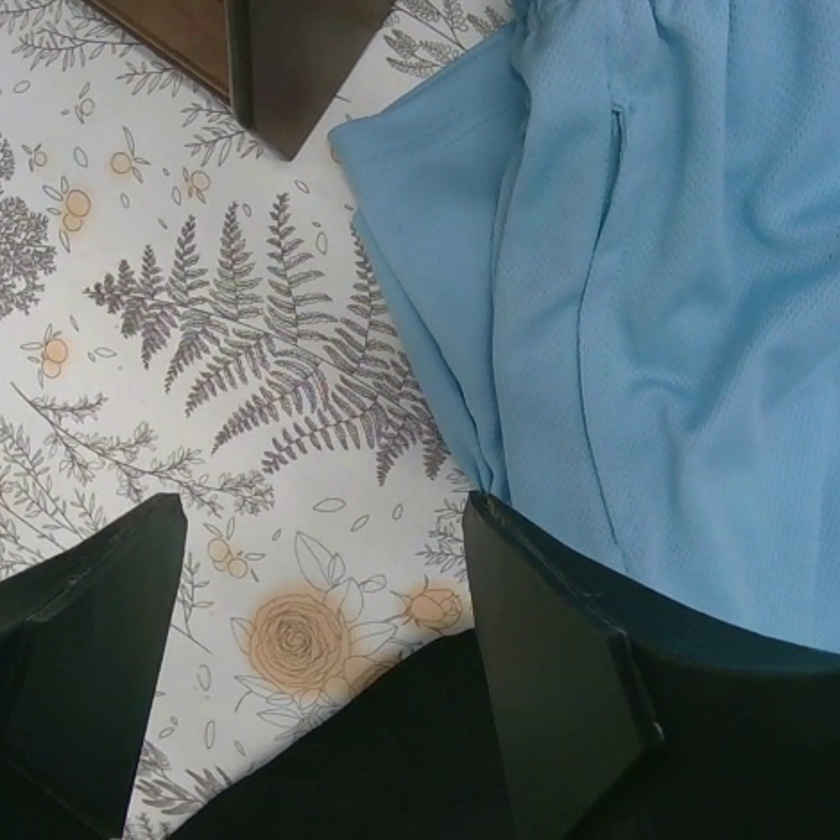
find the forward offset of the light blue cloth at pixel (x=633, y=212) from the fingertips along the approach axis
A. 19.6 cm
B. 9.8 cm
B. 9.8 cm
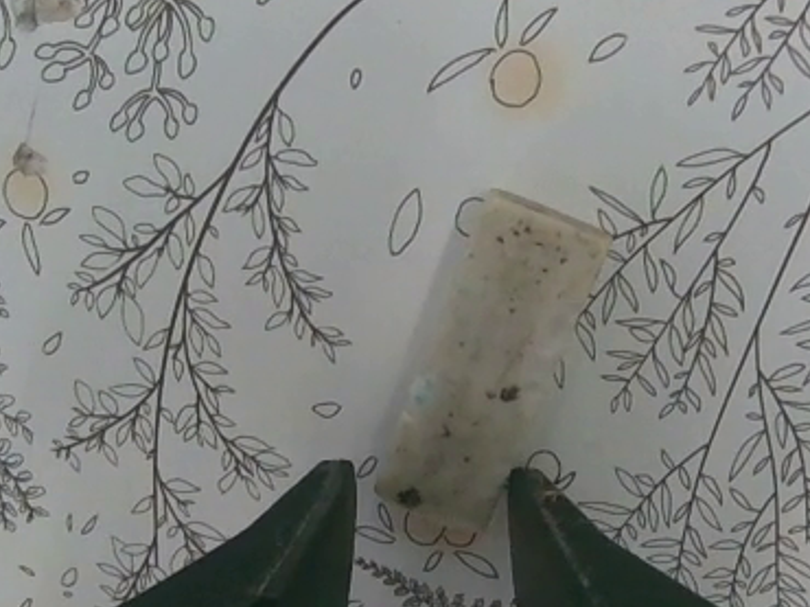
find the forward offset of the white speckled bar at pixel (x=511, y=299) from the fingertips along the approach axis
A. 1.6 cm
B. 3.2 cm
A. 1.6 cm
